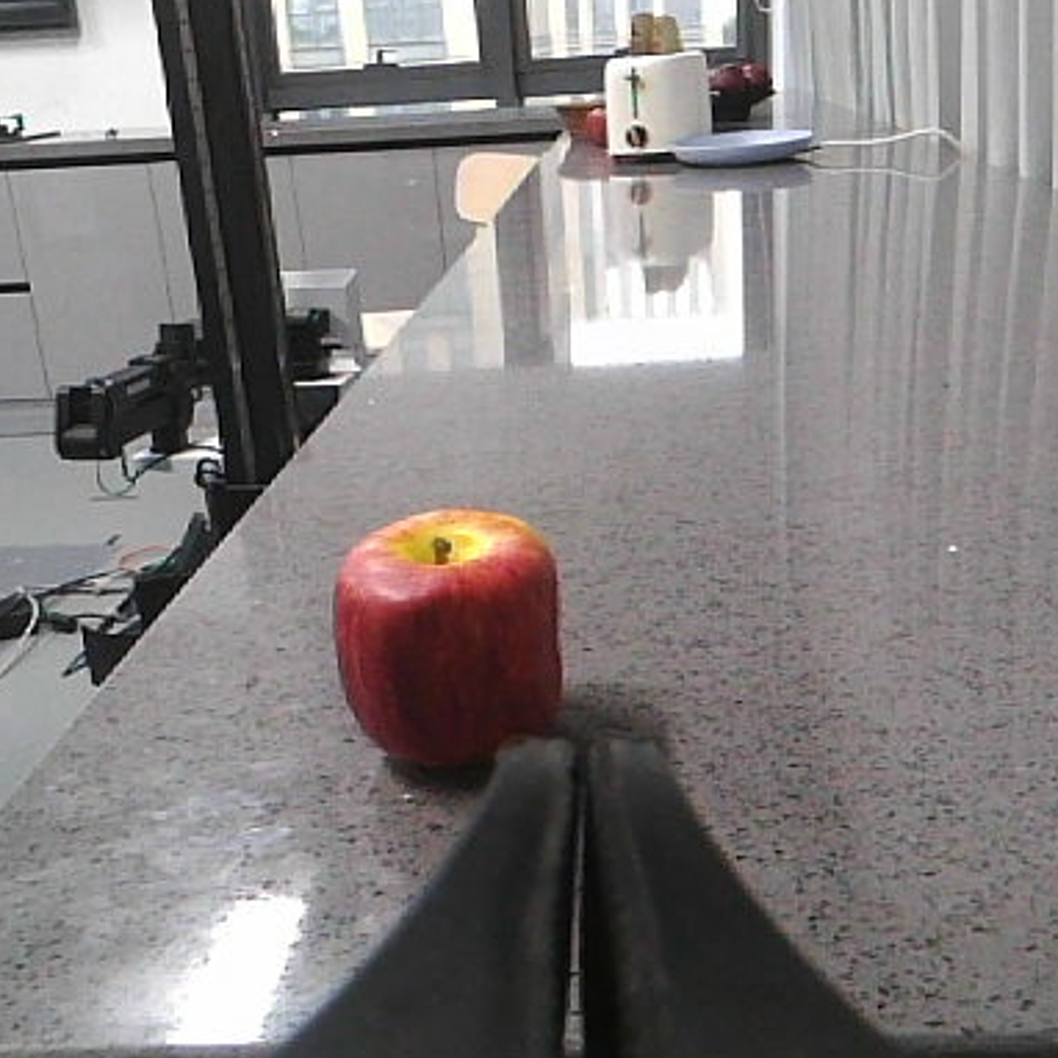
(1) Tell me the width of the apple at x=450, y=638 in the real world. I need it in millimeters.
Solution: Around 62 mm
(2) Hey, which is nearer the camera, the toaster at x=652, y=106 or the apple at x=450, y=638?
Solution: The apple
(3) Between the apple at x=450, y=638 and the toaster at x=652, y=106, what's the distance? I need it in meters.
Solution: Around 1.995 m
